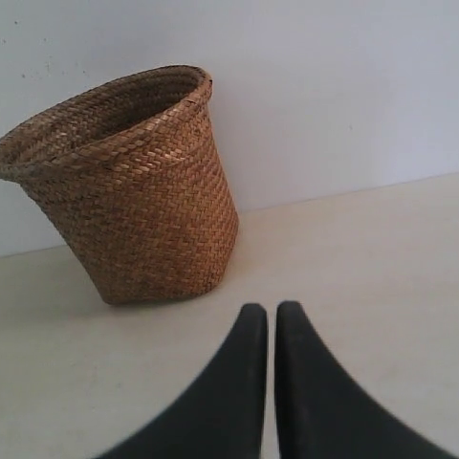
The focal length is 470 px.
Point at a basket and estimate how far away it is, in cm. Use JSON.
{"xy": [120, 166], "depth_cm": 47.4}
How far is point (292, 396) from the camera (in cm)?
7.7
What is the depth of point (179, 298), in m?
0.618
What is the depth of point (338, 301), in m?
0.528
